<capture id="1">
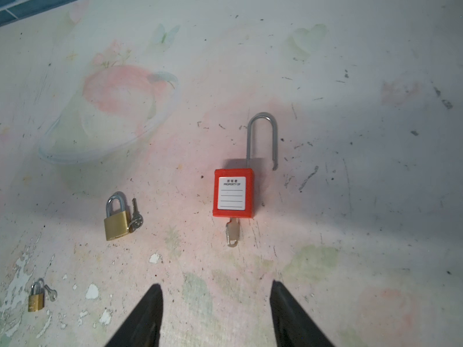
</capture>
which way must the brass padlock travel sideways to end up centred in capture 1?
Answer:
Right
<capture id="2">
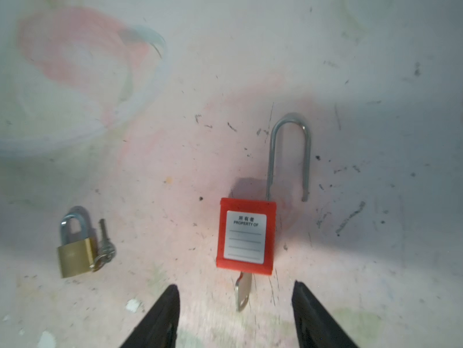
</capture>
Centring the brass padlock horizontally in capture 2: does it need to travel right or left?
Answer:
Right
